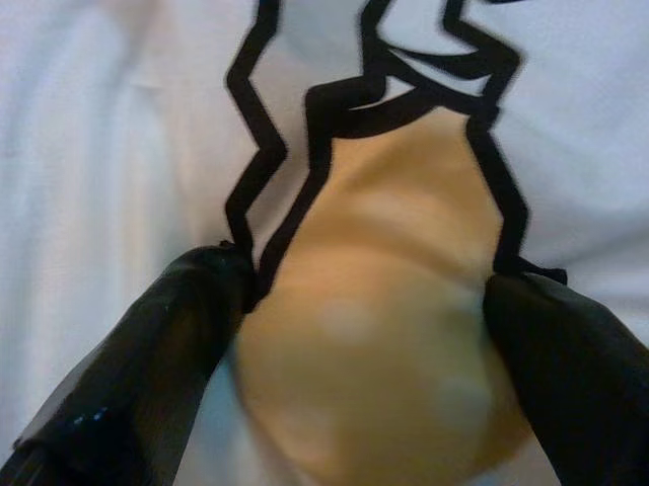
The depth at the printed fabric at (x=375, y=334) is 86 millimetres.
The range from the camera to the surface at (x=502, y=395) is 84 millimetres.
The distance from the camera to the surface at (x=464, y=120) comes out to 92 millimetres.
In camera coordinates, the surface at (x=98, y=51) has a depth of 122 millimetres.
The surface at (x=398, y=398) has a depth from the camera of 84 millimetres.
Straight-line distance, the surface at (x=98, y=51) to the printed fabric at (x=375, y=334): 115 millimetres.
